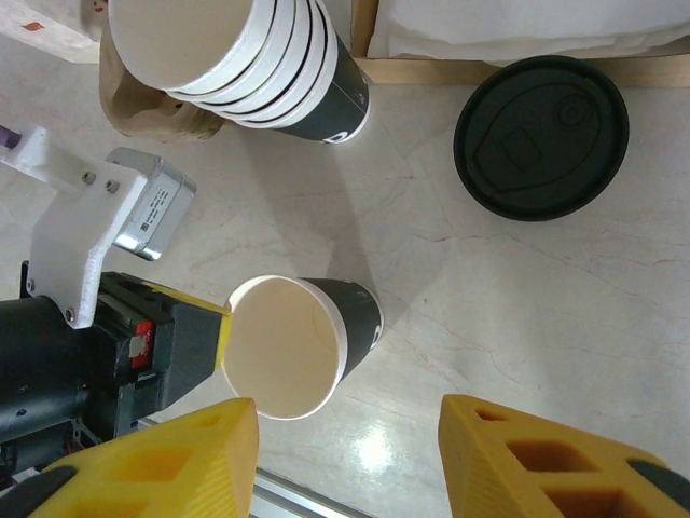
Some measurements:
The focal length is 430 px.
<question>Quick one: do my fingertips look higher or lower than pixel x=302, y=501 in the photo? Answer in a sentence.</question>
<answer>In the photo, the fingertips appear higher than pixel x=302, y=501.</answer>
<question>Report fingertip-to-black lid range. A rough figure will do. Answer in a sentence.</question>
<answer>The straight-line distance between the gripper tips and the black lid is 19 centimetres.</answer>
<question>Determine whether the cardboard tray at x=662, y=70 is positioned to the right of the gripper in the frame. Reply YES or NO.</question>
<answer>YES</answer>
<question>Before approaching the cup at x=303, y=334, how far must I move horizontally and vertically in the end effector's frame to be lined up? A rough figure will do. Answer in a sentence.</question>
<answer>The alignment correction needed for the cup at x=303, y=334 in the gripper's own frame is 3 centimetres left and 9 centimetres down.</answer>
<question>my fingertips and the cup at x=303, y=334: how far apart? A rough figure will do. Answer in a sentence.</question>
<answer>The gap from the gripper tips to the cup at x=303, y=334 is around 18 centimetres.</answer>
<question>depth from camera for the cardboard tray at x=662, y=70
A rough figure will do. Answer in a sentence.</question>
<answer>Measured from the camera, the cardboard tray at x=662, y=70 is 24 centimetres away.</answer>
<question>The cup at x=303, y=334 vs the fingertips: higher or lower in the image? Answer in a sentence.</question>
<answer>In the image, the cup at x=303, y=334 appears higher than the fingertips.</answer>
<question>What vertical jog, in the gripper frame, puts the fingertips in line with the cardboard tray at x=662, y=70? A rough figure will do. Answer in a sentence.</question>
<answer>To bring the jaws onto the cardboard tray at x=662, y=70 vertically in the wrist view, the gripper should travel 6 centimetres up.</answer>
